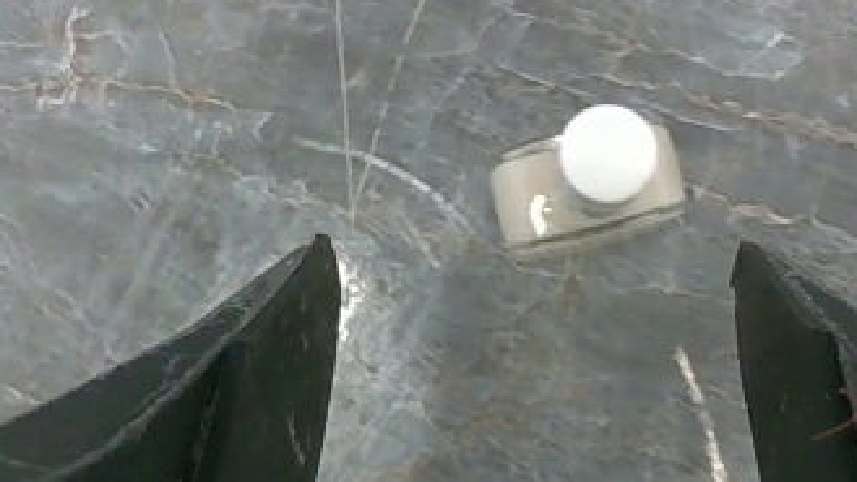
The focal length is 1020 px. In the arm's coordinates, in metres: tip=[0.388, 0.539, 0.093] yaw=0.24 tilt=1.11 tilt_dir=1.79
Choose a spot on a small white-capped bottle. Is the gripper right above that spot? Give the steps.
Small white-capped bottle: at (592, 183)
Where the gripper would land: (525, 310)
Error right in the image ~ 0.009 m
Error up in the image ~ 0.015 m
Image right, in the arm's axes = (cos(yaw), sin(yaw)) = (cos(0.24), sin(0.24)) = (0.971, 0.238)
Image up, in the arm's axes = (-sin(yaw), cos(yaw)) = (-0.238, 0.971)
Move = error right * image right + error up * image up = 0.009 * (0.971, 0.238) + 0.015 * (-0.238, 0.971) = (0.005, 0.017) m
Goal = tip + move = (0.388, 0.539) + (0.005, 0.017) = (0.393, 0.556) m
Distance to move = sqrt(0.005**2 + 0.017**2) = 0.018 m
Lined up (within 0.02 m)? 0.018 < 0.02, so yes
